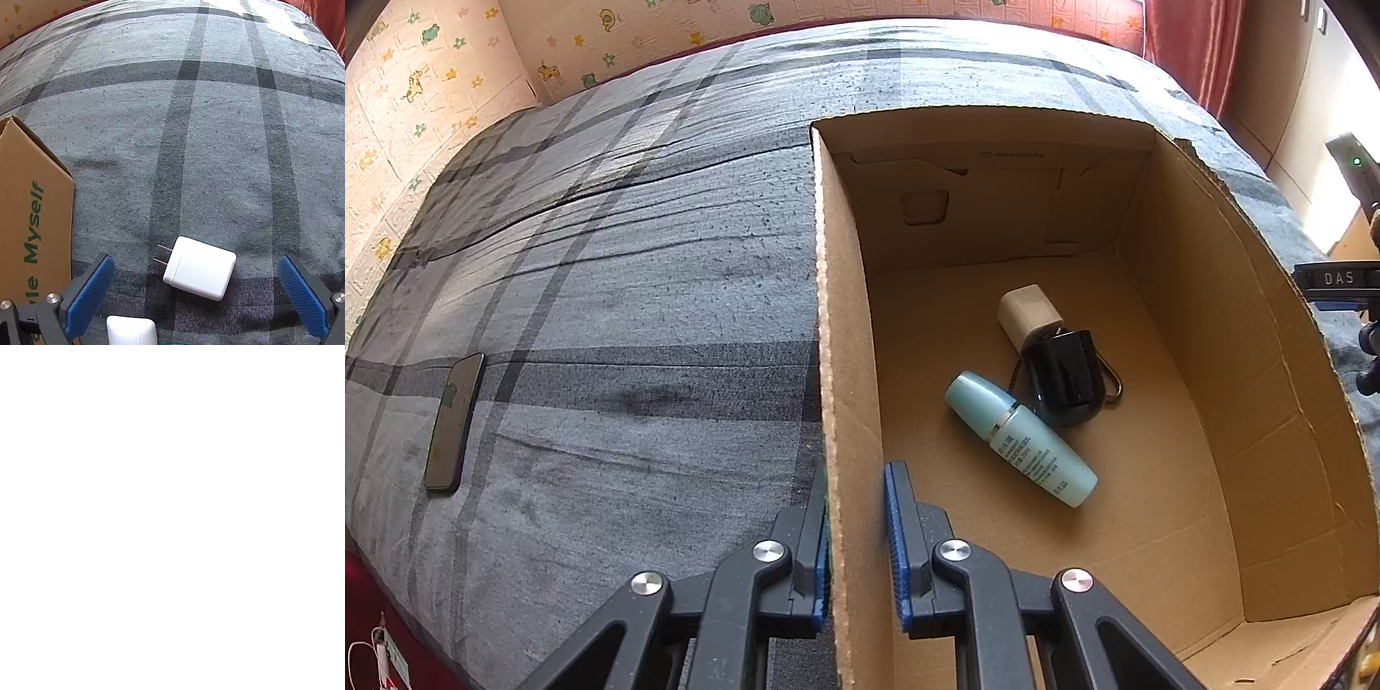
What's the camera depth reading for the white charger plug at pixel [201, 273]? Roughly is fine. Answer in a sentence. I'd say 5 in.
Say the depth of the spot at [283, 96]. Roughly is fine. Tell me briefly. About 9 in.
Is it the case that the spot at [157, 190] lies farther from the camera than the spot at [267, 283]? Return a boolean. true
